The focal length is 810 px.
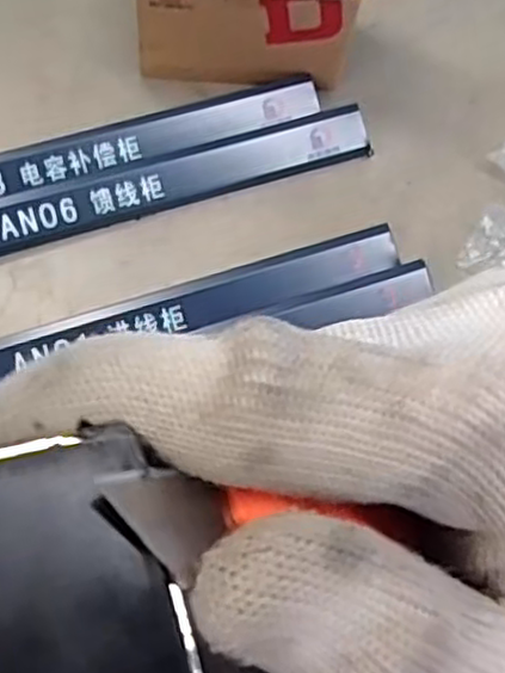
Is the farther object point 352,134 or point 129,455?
point 352,134

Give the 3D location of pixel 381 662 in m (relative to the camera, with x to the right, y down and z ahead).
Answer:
(0.018, 0.045, 0.110)

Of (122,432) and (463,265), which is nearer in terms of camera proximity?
(122,432)

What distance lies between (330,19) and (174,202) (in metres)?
0.299

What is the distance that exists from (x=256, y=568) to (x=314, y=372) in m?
0.030

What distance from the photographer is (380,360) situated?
12.2 cm

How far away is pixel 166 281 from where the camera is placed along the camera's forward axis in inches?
41.11

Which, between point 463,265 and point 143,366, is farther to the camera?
point 463,265

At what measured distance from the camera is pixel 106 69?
1.154m

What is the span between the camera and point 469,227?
3.607ft

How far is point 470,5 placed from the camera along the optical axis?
1.238 m

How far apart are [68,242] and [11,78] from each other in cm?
29.1

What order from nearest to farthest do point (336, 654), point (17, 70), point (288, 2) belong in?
point (336, 654)
point (288, 2)
point (17, 70)

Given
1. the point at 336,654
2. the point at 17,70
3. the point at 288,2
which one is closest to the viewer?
the point at 336,654

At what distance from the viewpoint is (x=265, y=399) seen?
0.114 meters

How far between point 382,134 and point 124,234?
39.5cm

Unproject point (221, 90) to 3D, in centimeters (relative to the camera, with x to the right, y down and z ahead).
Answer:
(-4.4, -33.3, 112.6)

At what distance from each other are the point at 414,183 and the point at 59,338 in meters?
0.531

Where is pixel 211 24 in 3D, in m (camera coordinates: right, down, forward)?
(-0.054, -0.395, 1.058)

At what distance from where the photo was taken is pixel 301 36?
42.47 inches

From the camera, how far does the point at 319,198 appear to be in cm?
113.3

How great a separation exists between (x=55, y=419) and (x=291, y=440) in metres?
0.034

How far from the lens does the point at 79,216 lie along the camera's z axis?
1037 mm
